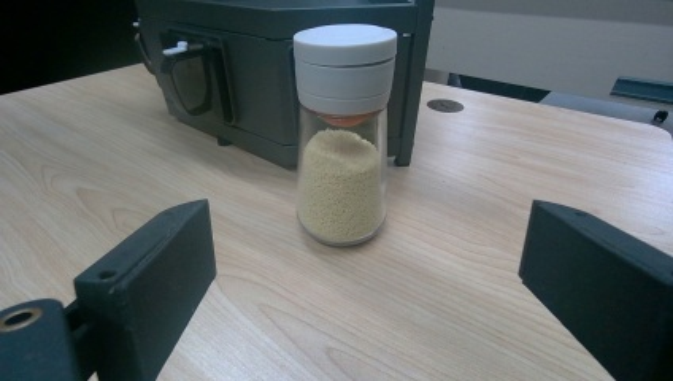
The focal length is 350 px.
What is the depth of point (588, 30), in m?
1.245
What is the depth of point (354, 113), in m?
0.203
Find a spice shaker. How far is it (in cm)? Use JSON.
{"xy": [345, 53], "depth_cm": 18.2}
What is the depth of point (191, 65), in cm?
34.0
